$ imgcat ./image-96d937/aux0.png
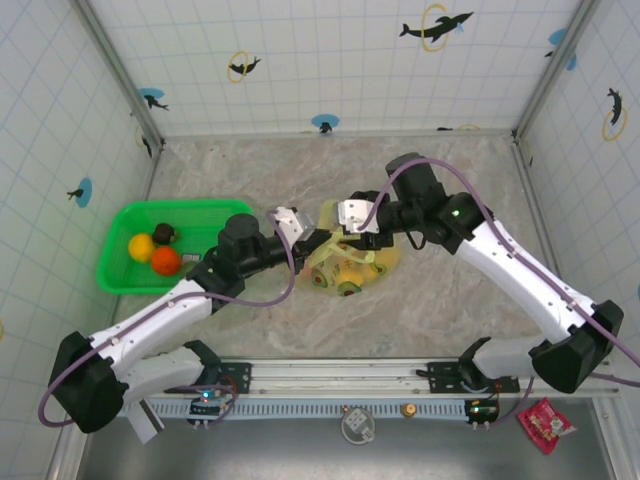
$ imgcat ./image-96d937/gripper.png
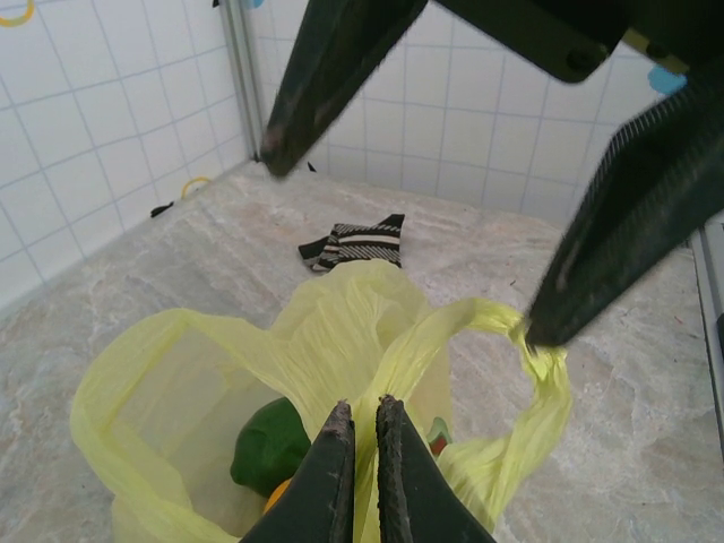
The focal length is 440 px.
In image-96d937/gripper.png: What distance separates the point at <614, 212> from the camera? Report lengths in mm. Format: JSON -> {"value_mm": 96}
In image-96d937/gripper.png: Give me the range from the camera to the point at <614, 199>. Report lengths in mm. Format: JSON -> {"value_mm": 98}
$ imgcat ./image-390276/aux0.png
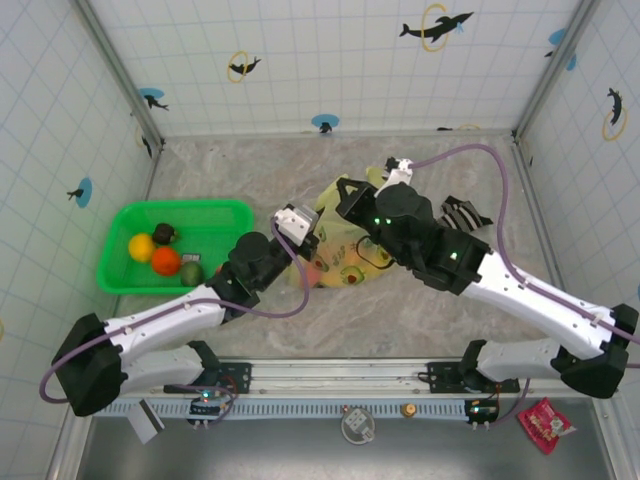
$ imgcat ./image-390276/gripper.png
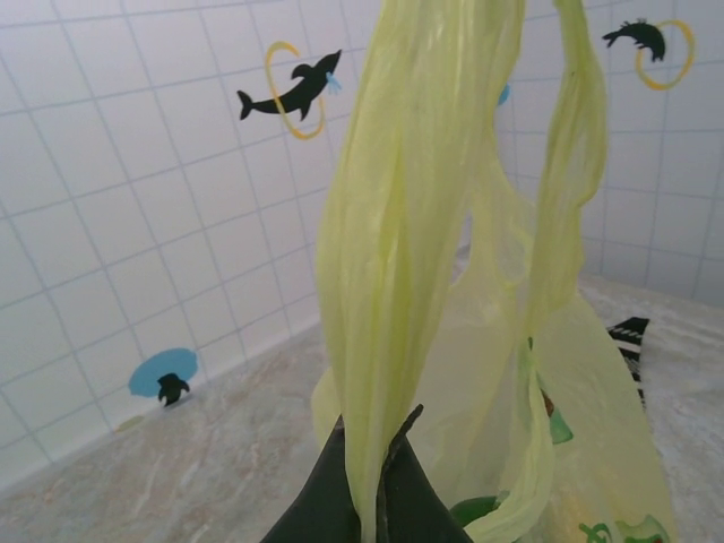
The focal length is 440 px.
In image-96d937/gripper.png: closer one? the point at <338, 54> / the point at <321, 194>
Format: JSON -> {"value": "point at <338, 54>"}
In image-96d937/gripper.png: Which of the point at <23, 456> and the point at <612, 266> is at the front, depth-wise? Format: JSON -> {"value": "point at <612, 266>"}
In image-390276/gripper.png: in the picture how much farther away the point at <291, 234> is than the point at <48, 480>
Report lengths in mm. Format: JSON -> {"value_mm": 169}
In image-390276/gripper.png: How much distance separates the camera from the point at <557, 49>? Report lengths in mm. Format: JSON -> {"value_mm": 662}
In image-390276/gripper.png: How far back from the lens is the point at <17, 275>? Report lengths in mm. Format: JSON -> {"value_mm": 470}
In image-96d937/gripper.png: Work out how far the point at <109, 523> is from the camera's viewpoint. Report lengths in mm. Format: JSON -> {"value_mm": 319}
